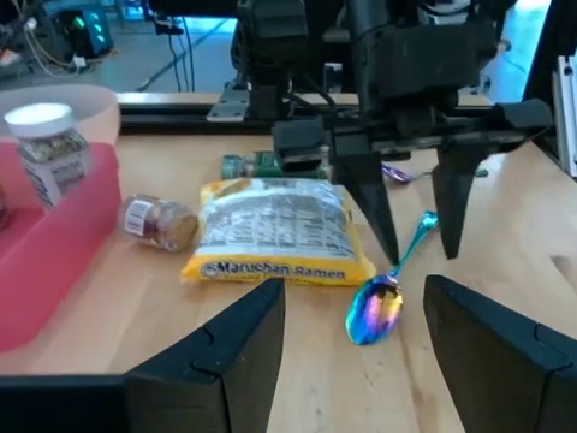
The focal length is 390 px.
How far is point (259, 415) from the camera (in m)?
0.079
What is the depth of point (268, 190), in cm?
32.5
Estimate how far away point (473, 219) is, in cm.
37.4
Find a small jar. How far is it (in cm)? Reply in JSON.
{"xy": [159, 223], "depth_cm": 31.5}
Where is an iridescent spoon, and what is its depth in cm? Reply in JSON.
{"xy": [385, 295], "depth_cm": 26.6}
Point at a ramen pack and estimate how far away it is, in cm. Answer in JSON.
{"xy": [274, 232], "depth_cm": 29.3}
